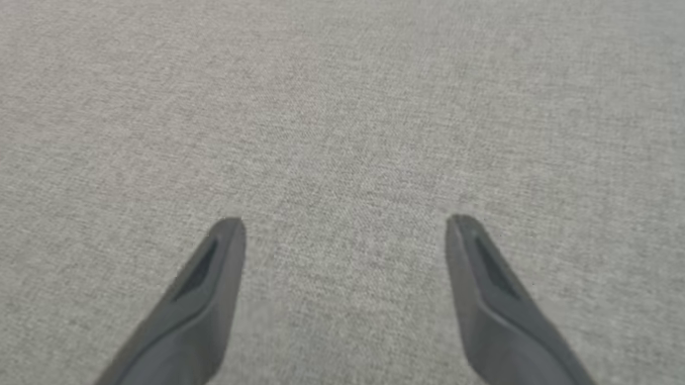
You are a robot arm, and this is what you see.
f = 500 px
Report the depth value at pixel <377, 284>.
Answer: 5.1 inches
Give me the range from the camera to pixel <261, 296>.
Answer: 5.2 inches
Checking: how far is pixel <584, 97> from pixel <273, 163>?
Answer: 4.1 inches
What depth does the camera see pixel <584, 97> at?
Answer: 6.4 inches
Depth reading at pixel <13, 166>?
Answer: 7.3 inches
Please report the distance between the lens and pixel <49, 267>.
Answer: 5.9 inches
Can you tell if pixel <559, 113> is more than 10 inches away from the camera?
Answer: no
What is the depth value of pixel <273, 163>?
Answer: 6.4 inches
